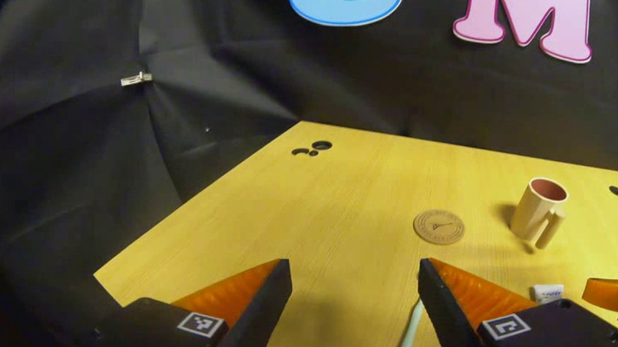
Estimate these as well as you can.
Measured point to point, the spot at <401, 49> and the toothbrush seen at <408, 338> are 61.6 centimeters apart.
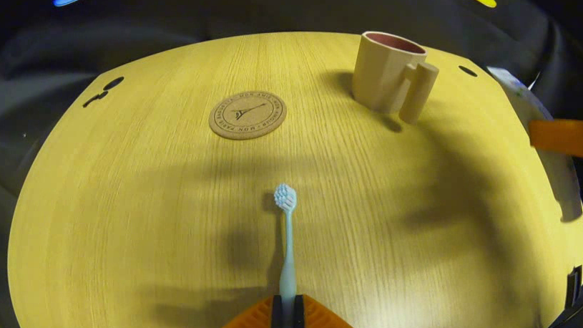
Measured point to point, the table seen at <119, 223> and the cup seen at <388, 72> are 32.6 centimeters apart.
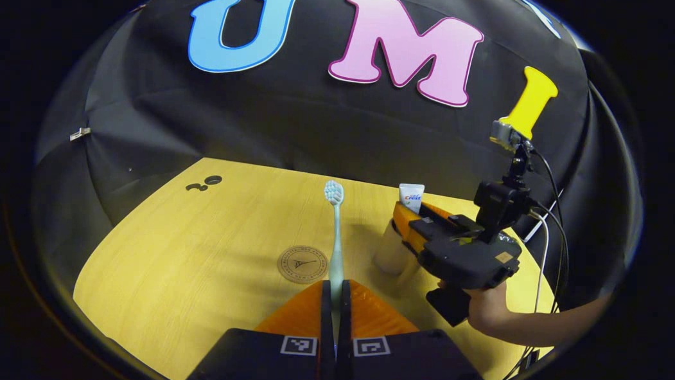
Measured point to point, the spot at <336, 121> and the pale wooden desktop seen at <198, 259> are 46.4 centimeters apart.
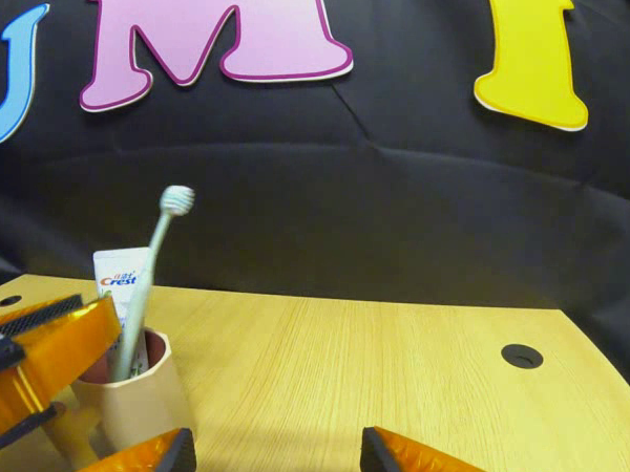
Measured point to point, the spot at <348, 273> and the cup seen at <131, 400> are 36.4 centimeters apart.
